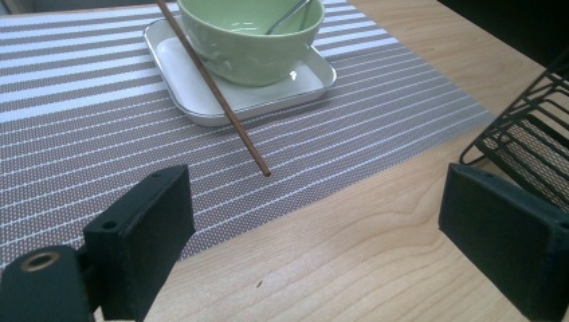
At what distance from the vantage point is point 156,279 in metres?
0.067

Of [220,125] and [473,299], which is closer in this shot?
[473,299]

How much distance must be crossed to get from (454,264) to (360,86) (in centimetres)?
18.6

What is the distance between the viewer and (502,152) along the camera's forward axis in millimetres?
257

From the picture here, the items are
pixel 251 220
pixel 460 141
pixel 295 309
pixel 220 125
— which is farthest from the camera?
pixel 460 141

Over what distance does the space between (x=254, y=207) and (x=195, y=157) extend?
59 millimetres

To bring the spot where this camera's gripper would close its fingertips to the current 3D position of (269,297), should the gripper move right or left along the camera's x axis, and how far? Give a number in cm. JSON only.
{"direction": "left", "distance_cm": 1.9}

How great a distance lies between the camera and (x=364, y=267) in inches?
7.21

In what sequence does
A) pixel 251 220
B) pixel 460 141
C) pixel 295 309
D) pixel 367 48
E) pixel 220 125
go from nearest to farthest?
1. pixel 295 309
2. pixel 251 220
3. pixel 220 125
4. pixel 460 141
5. pixel 367 48

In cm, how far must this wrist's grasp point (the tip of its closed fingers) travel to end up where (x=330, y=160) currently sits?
12.3

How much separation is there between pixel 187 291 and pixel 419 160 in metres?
0.204

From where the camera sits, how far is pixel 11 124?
0.685 ft

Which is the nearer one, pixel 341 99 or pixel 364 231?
pixel 364 231

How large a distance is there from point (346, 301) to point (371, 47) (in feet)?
0.970

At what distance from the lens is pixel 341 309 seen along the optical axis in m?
0.166

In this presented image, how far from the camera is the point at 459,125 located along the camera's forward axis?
0.289 metres

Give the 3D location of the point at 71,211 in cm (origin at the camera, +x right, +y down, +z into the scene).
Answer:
(-13.1, 3.1, 17.7)

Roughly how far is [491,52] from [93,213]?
492mm

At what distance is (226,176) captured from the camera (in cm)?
20.9

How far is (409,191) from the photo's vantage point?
226 millimetres

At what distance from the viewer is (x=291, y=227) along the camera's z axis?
19.3 centimetres

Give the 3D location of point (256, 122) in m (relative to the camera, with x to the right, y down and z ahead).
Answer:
(-0.024, -0.032, 0.246)

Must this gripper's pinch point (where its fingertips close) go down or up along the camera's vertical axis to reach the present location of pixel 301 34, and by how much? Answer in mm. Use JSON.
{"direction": "up", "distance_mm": 102}

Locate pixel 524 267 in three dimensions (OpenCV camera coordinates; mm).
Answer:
(54, 24, 65)

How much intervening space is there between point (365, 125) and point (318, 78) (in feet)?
0.229

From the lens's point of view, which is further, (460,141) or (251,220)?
(460,141)

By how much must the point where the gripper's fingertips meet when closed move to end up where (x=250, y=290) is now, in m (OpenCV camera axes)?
(-0.029, 0.066, 0.051)
